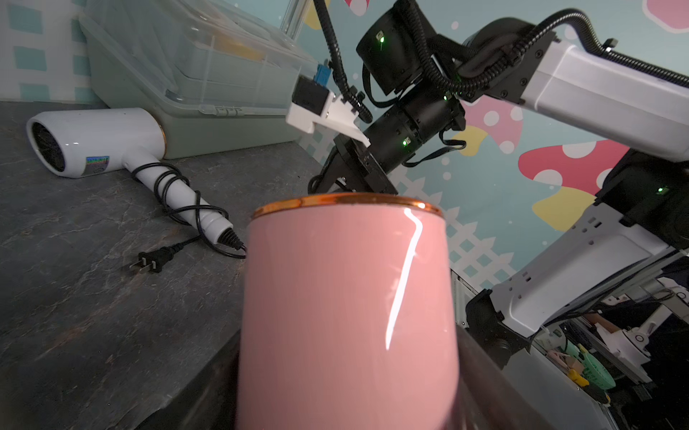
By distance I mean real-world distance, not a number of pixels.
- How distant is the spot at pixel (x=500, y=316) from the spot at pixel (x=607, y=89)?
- approx 0.289 m
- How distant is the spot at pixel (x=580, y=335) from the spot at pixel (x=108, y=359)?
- approx 1.263 m
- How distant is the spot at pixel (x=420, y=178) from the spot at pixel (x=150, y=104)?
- approx 0.597 m
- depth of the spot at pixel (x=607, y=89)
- That's 0.223 m.
